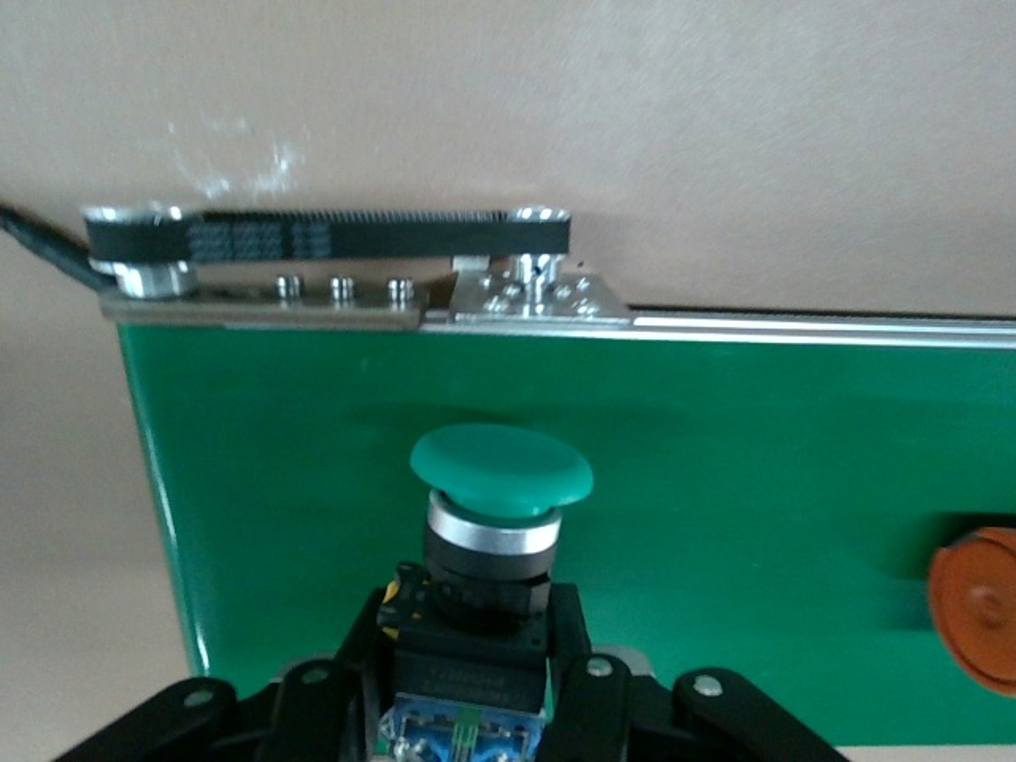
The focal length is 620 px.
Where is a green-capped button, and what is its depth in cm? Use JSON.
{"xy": [502, 472], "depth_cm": 13.1}
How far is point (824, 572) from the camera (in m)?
0.186
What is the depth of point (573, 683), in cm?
11.2
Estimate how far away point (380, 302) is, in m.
0.161
